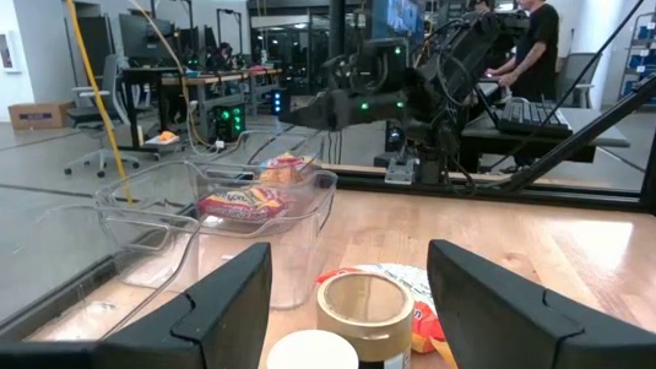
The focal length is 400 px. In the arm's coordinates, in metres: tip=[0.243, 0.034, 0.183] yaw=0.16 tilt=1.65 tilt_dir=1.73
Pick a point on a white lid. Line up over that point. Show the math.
White lid: pixel (313, 357)
Where the gripper would land: below the picture
Offset right in the picture ≈ -0.008 m
Offset up in the picture ≈ 0.062 m
Picture right, in the arm's axes = (cos(yaw), sin(yaw)) = (cos(0.16), sin(0.16)) = (0.987, 0.159)
Picture up, in the arm's axes = (-sin(yaw), cos(yaw)) = (-0.159, 0.987)
Move = offset right * picture right + offset up * picture up = -0.008 * (0.987, 0.159) + 0.062 * (-0.159, 0.987) = (-0.018, 0.060) m
New position = tip + move = (0.243, 0.034) + (-0.018, 0.060) = (0.225, 0.094) m
Length of the move = sqrt((-0.018)^2 + 0.060^2) = 0.063 m
Lined up before the move (within 0.02 m)? 0.063 >= 0.02, so no
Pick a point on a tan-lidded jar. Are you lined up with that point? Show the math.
Tan-lidded jar: pixel (364, 302)
Where the gripper would land: below the picture
Offset right in the picture ≈ 0.025 m
Offset up in the picture ≈ 0.122 m
Picture right, in the arm's axes = (cos(yaw), sin(yaw)) = (cos(0.16), sin(0.16)) = (0.987, 0.159)
Picture up, in the arm's axes = (-sin(yaw), cos(yaw)) = (-0.159, 0.987)
Move = offset right * picture right + offset up * picture up = 0.025 * (0.987, 0.159) + 0.122 * (-0.159, 0.987) = (0.005, 0.124) m
New position = tip + move = (0.243, 0.034) + (0.005, 0.124) = (0.248, 0.158) m
Length of the move = sqrt(0.005^2 + 0.124^2) = 0.124 m
Lined up (within 0.02 m)? 0.124 >= 0.02, so no
